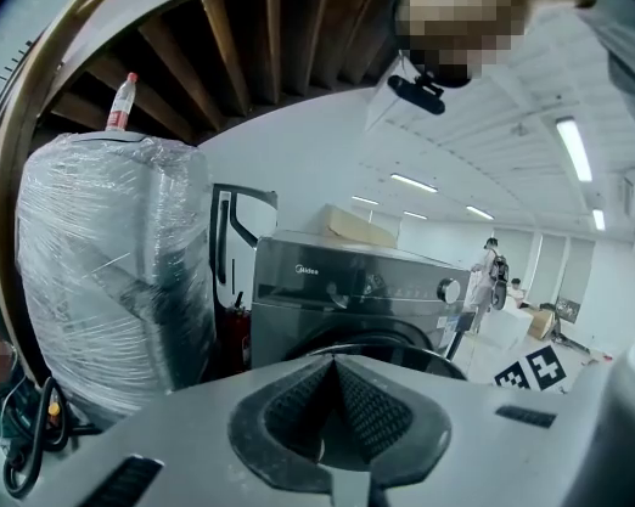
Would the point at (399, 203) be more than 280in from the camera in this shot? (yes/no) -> No
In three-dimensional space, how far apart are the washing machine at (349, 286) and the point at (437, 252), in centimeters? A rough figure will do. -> Straight line: 674cm.
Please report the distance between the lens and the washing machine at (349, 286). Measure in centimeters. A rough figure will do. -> It's about 37cm away.
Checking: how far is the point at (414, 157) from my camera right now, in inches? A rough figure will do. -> I'd estimate 116in.
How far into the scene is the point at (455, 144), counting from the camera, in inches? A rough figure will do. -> That's 84in.
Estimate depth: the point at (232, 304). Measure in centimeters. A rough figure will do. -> Roughly 85cm.
